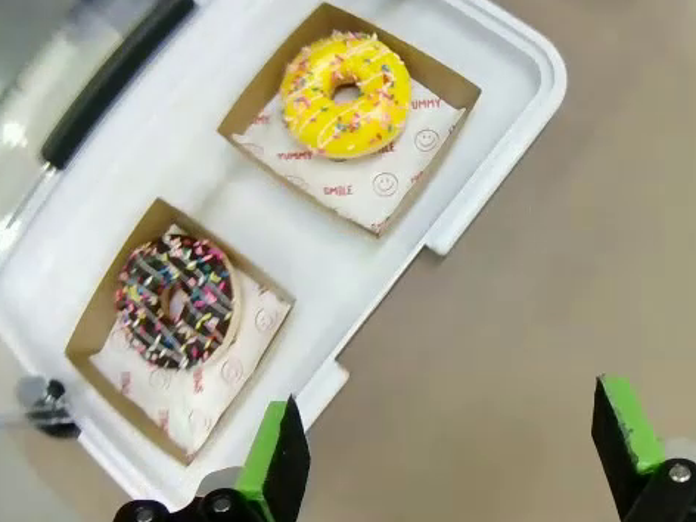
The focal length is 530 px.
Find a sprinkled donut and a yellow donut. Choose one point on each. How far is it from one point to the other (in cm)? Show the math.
Sprinkled donut: at (174, 270), depth ≈ 32.5 cm
Yellow donut: at (342, 130), depth ≈ 34.9 cm
Gap across the image ≈ 14.4 cm
Depth gap = 34.9 − 32.5 = 2.4 cm
Distance = √(gap across the image² + depth gap²) = √(14.4² + 2.4²) = 14.6 cm
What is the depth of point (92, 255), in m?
0.362
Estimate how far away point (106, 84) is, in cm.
18.6
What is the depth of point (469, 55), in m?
0.387
